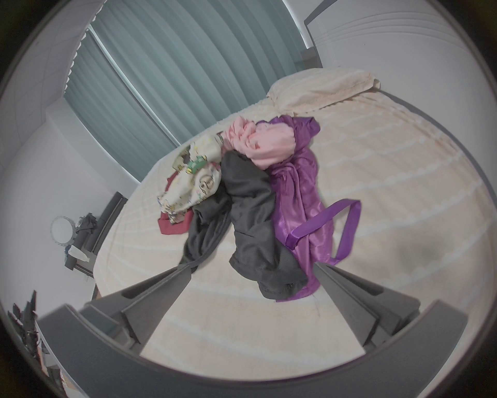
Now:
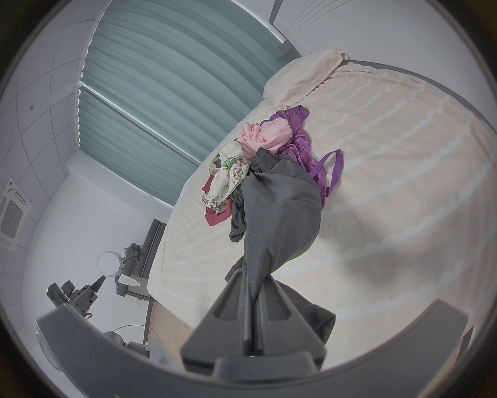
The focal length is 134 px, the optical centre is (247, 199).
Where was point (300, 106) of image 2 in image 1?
[311, 119]
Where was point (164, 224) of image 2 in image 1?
[125, 200]
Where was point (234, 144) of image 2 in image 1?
[212, 139]
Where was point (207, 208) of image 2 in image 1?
[162, 212]
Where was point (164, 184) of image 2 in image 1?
[136, 157]
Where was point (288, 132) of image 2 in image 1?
[291, 147]
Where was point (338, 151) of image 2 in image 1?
[355, 203]
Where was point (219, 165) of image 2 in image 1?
[186, 162]
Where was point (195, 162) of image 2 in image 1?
[174, 142]
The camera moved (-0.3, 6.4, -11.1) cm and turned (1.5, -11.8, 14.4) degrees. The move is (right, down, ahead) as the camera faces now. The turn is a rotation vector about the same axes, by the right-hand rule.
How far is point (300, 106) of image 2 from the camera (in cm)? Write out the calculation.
In image 1: (311, 119)
Lens distortion: too large to triangulate
Depth ≈ 40.7 cm
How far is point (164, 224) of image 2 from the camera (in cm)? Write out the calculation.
In image 1: (125, 200)
Lens distortion: too large to triangulate
Depth ≈ 259.5 cm
